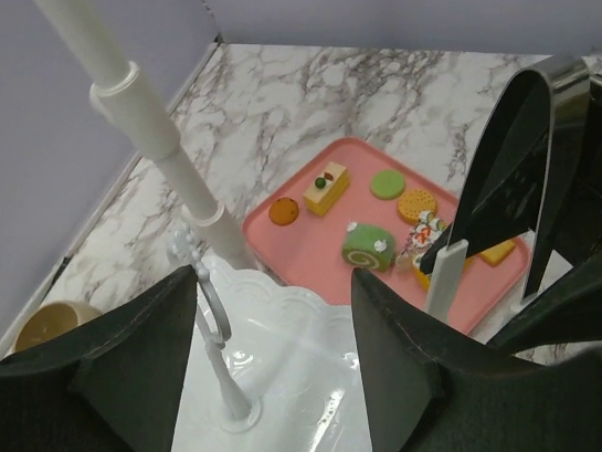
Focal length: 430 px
Need depth of the spot at pixel (433, 419) from the camera. Give it in cm.
Answer: 6.3 cm.
Need depth of the spot at pixel (404, 54) from the camera. Give it in cm.
Answer: 71.2 cm.
Need depth of the spot at pixel (521, 191) from the camera. Give it in cm.
Answer: 23.8 cm.
Need depth of the spot at pixel (354, 137) from the camera. Give it in cm.
Answer: 62.1 cm.
